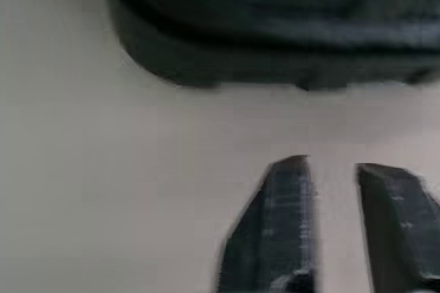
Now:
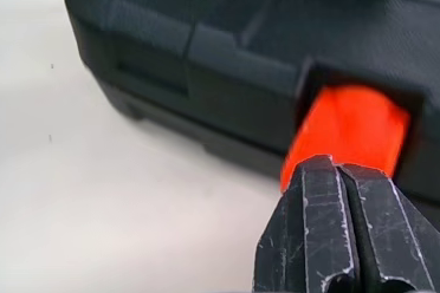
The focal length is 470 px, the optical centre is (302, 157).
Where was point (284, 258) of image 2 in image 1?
on the gripper
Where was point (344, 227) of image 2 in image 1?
on the gripper
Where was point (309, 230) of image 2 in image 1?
on the gripper
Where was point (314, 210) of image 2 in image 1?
on the gripper
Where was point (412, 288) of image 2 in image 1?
on the gripper
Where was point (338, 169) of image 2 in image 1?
on the gripper
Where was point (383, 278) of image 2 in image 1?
on the gripper
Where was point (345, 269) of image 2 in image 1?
on the gripper
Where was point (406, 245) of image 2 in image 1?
on the gripper
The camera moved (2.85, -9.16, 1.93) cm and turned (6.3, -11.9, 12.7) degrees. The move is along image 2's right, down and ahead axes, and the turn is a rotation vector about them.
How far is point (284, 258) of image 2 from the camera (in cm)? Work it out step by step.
Same point in image 1: it moves with the camera, so can't triangulate
Depth ≈ 6.7 cm
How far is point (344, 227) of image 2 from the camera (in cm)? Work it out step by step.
Same point in image 1: it moves with the camera, so can't triangulate
Depth ≈ 6.9 cm
